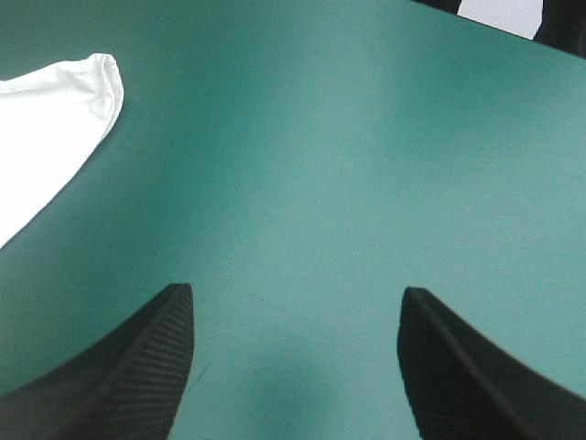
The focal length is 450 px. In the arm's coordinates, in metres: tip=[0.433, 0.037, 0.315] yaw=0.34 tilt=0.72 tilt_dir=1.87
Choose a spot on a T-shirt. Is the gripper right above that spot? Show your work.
T-shirt: at (56, 118)
Where the gripper would land: (278, 351)
Error right in the picture: about -0.198 m
Error up in the picture: about 0.189 m
Picture right, in the arm's axes = (cos(yaw), sin(yaw)) = (cos(0.34), sin(0.34)) = (0.943, 0.333)
Picture up, in the arm's axes = (-sin(yaw), cos(yaw)) = (-0.333, 0.943)
Move = error right * picture right + error up * picture up = -0.198 * (0.943, 0.333) + 0.189 * (-0.333, 0.943) = (-0.250, 0.112) m
New position = tip + move = (0.433, 0.037) + (-0.250, 0.112) = (0.183, 0.149) m
Length of the move = sqrt((-0.250)^2 + 0.112^2) = 0.274 m
Lined up (within 0.02 m)? 0.274 >= 0.02, so no
